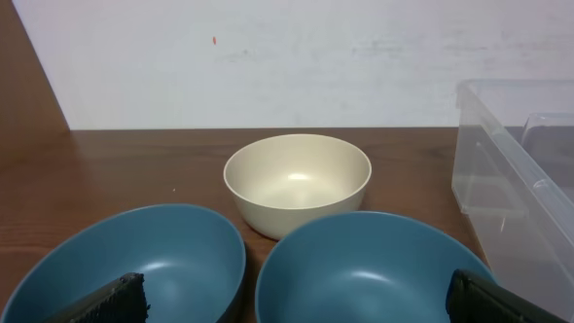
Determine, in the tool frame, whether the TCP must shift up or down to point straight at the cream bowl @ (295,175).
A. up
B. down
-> B
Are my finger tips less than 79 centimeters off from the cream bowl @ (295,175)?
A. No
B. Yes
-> B
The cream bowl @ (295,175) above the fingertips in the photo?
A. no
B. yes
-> B
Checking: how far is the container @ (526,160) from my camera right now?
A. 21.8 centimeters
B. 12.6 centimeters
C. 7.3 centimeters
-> A
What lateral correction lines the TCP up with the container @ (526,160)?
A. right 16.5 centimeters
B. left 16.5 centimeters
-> A
